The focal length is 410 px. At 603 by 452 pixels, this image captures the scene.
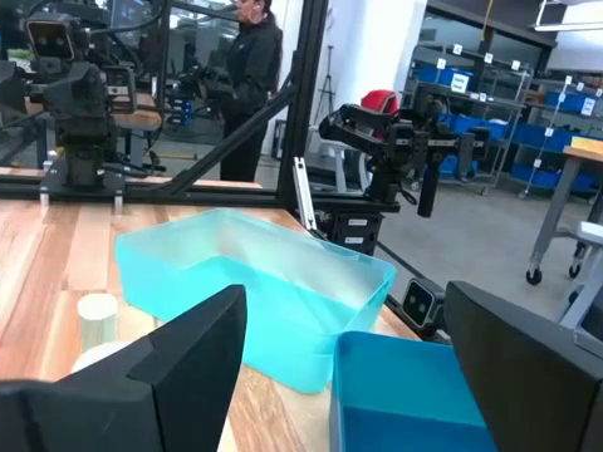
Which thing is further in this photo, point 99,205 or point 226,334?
point 99,205

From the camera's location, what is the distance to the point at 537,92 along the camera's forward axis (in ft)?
15.94

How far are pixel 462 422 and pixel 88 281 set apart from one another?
1.335ft

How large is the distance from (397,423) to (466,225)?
413.3cm

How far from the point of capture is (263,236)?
0.55 meters

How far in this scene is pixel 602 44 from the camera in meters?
4.54

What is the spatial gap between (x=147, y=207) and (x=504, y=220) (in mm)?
4549

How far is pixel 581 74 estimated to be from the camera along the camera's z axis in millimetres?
4725

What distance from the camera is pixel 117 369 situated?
62 millimetres

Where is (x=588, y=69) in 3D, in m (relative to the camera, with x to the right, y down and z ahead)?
(3.329, -1.814, 4.643)

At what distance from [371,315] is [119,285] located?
28.1 centimetres

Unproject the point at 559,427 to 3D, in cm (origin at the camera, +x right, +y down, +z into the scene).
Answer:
(4.1, 3.2, 6.3)

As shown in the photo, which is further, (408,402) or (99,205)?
(99,205)

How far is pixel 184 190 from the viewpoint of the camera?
755 mm

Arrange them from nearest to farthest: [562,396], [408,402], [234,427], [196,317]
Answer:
[562,396] → [196,317] → [234,427] → [408,402]

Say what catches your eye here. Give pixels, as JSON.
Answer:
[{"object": "bins", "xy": [253, 289]}]

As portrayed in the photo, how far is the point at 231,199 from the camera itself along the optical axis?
31.35 inches

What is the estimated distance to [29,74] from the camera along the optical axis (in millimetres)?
493
